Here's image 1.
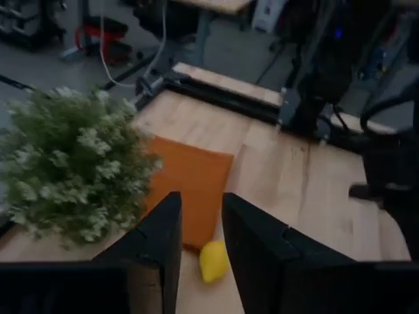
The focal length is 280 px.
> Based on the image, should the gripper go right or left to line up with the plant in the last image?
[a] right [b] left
b
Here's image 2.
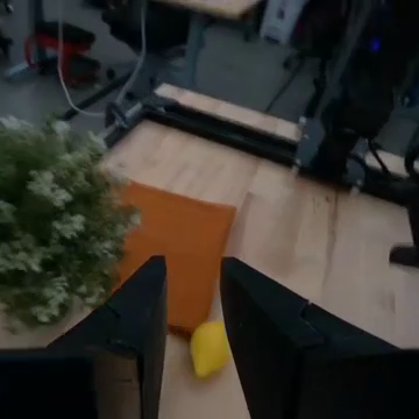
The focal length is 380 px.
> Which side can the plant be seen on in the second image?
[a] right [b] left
b
